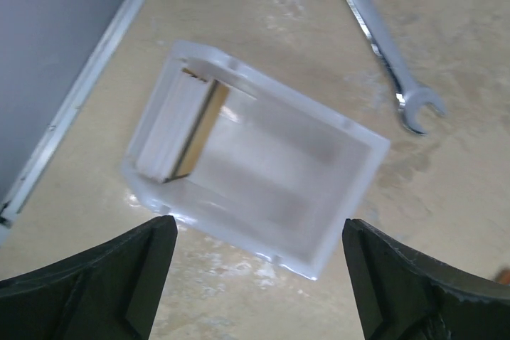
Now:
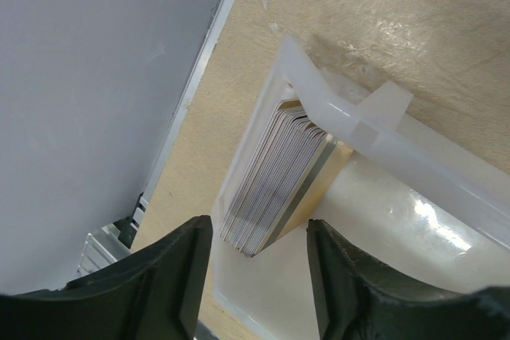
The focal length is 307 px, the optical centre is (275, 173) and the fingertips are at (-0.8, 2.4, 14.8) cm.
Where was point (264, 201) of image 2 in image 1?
[173, 132]
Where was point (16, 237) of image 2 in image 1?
out of view
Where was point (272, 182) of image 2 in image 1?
[179, 117]
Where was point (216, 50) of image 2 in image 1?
[114, 57]
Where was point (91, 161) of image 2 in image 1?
out of view
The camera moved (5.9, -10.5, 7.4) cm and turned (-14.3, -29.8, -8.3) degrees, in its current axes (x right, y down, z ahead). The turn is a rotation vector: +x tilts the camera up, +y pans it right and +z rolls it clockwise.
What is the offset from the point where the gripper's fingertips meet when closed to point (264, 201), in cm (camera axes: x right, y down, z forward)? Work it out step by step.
Match in image 1: (173, 132)
Lens distortion: small
Corrected for the turn = (173, 132) rotated by (14.3, 29.8, 8.3) degrees = (349, 47)
Shift in y = 47 - 201 = -154 px
Pixels from centre = 47 - 173 = -126 px
Depth = (focal length · move down - pixels from centre · move ahead) / shift = (307 · (-10.5) - (-126) · 7.4) / (-154) = (-3223.5 - (-932.4)) / (-154) = -2291.1 / (-154) = 14.9 cm
Right of the camera = (x - centre x) · depth / focal length = (264 - 275) · 14.9 / 307 = -0.5 cm
Down from the camera = (y - centre y) · depth / focal length = (201 - 173) · 14.9 / 307 = 1.4 cm
From the fingertips = (right, down, depth) - fingertips = (-0.5, 1.4, 14.9) - (-0.8, 2.4, 14.8) = (0.3, -1.0, 0.1) cm
Would the fingertips close on that exact spot? maybe
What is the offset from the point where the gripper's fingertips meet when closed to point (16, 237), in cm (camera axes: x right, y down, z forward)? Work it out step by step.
Match in image 1: out of view, so can't triangulate
Depth ≈ 24.8 cm
Right of the camera ≈ -21.3 cm
Down from the camera ≈ 5.3 cm
From the fingertips = (right, down, depth) - fingertips = (-21.3, 5.3, 24.8) - (-0.8, 2.4, 14.8) = (-20.5, 2.9, 10.0) cm
Would the fingertips close on that exact spot? no
